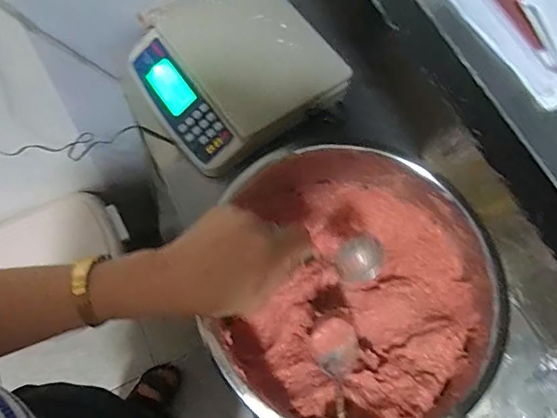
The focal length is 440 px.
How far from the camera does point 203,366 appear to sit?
1210 mm

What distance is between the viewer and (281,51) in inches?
22.07

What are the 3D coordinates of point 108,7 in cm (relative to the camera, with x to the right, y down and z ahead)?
(-22.9, -27.2, 58.5)

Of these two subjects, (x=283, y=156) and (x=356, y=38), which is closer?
(x=283, y=156)

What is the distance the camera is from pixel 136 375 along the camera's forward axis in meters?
1.196

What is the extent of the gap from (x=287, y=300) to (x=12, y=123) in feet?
1.700

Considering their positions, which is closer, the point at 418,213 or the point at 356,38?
the point at 418,213

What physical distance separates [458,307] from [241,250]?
0.276 m

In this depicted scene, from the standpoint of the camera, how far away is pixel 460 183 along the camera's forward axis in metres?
0.548

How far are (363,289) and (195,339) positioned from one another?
842 mm

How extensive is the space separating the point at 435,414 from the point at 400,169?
23.9 centimetres

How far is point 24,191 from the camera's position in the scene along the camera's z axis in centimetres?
84.5

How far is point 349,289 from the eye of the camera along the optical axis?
498 mm

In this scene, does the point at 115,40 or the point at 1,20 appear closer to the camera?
the point at 1,20

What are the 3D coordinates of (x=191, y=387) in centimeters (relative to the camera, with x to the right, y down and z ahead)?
(-23.8, 48.7, 119.4)

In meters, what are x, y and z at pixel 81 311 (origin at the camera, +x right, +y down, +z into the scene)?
(-0.136, 0.071, 0.298)

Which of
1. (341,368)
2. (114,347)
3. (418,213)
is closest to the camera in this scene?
(341,368)

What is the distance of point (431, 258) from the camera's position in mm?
485

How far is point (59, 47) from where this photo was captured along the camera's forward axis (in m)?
0.599

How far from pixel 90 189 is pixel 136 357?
0.553m

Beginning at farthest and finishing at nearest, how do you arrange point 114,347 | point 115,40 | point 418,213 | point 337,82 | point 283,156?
point 114,347 → point 115,40 → point 337,82 → point 418,213 → point 283,156

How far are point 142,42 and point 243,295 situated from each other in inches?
16.54

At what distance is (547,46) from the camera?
0.291 metres
